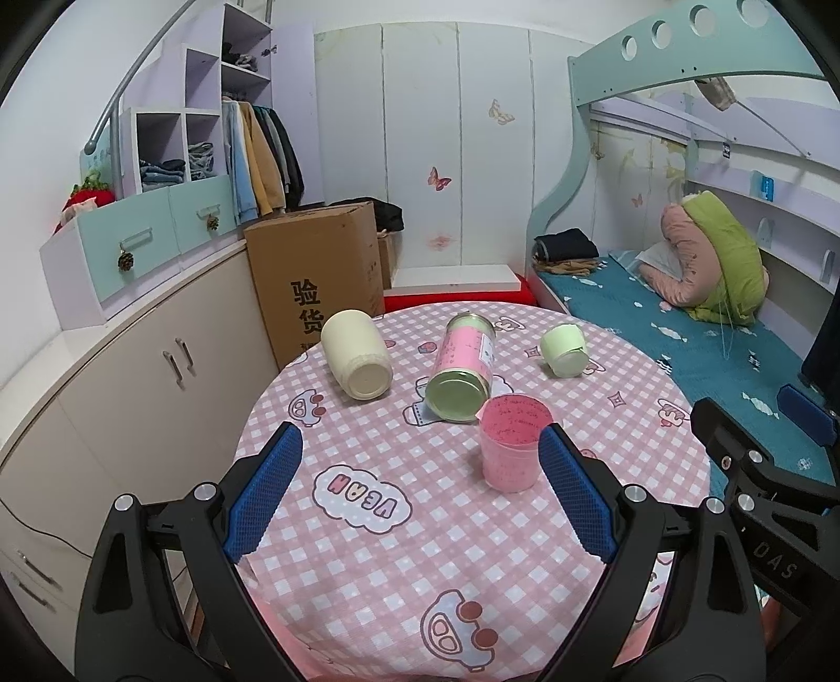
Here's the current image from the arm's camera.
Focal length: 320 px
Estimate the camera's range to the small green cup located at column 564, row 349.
About 36.1 centimetres.
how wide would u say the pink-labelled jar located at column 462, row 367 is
About 6.2 centimetres.
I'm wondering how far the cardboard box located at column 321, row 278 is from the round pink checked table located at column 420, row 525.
About 99.5 centimetres.
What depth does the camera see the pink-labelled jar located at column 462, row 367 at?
About 31.4 centimetres.
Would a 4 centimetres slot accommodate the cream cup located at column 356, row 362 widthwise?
Nope.
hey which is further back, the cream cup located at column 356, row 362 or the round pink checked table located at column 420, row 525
The cream cup.
